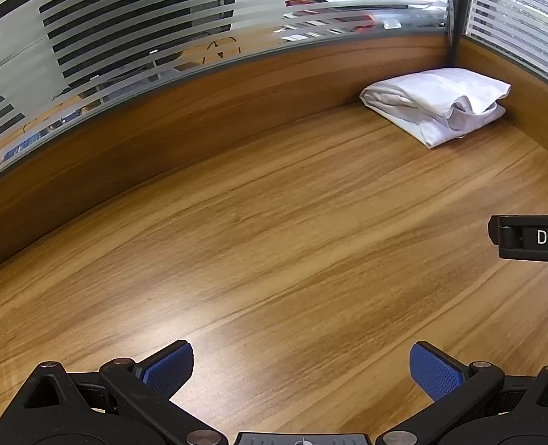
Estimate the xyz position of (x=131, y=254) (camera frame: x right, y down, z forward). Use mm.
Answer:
(-175, 36, 381)

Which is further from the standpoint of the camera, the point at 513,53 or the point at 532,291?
the point at 513,53

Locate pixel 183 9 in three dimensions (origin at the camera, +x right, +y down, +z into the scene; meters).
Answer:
(-0.123, -0.276, 0.355)

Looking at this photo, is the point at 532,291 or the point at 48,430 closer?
the point at 48,430

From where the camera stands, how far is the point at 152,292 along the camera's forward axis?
343 mm

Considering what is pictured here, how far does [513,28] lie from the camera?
0.42 meters

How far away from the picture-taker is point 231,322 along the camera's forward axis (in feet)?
1.03

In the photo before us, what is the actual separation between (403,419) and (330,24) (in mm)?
535

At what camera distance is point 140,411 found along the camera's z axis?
6.5cm

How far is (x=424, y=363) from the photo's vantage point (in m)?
0.11

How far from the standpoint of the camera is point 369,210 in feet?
1.29

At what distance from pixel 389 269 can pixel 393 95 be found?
1.013 feet

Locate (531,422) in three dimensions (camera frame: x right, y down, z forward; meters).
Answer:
(0.056, 0.043, 0.046)

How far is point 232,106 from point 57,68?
10.25 inches

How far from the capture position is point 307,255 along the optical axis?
0.36 metres

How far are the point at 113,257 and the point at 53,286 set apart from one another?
0.10 metres

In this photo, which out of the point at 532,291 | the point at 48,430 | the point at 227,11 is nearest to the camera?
the point at 48,430

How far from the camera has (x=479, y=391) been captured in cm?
6.6

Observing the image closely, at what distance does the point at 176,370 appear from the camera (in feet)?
0.37

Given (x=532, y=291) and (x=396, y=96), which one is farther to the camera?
(x=396, y=96)

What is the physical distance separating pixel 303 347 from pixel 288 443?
0.25 m

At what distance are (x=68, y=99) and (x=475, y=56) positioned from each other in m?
0.71

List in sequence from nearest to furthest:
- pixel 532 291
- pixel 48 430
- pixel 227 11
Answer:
pixel 48 430
pixel 532 291
pixel 227 11
